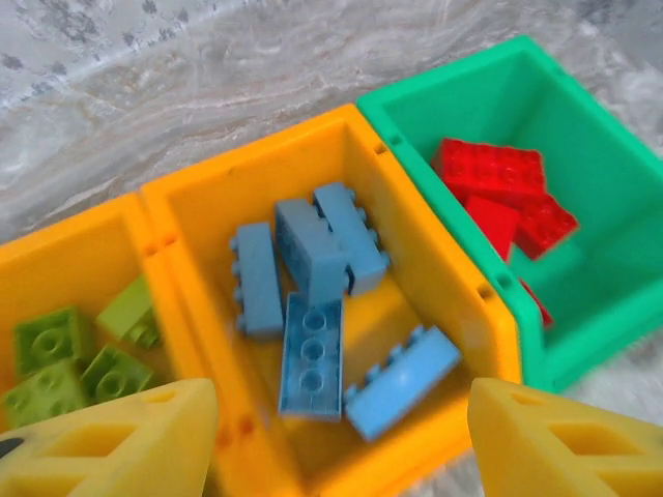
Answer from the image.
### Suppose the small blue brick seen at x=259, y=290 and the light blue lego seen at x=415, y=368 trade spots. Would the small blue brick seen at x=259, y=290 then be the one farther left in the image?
no

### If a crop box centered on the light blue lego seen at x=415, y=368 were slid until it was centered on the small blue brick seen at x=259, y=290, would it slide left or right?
left

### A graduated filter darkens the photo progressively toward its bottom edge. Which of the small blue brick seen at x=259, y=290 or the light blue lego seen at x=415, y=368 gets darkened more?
the light blue lego

